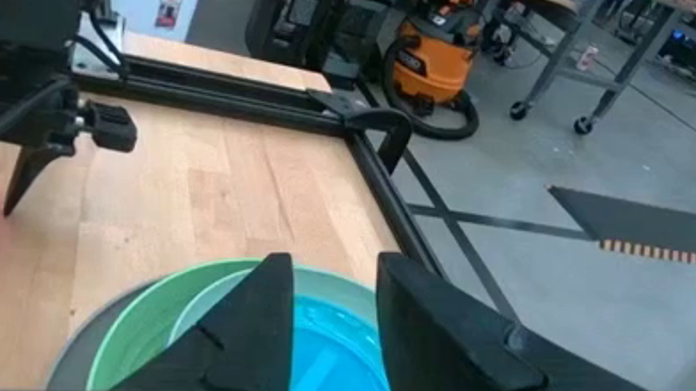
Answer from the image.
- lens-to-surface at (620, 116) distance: 4.44 meters.
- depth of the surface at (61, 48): 0.30 meters.
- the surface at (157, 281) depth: 0.37 meters.
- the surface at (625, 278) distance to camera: 2.52 meters.
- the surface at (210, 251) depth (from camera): 0.46 meters.
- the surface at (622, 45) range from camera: 4.63 meters.
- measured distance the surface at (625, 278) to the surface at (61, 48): 2.59 meters.
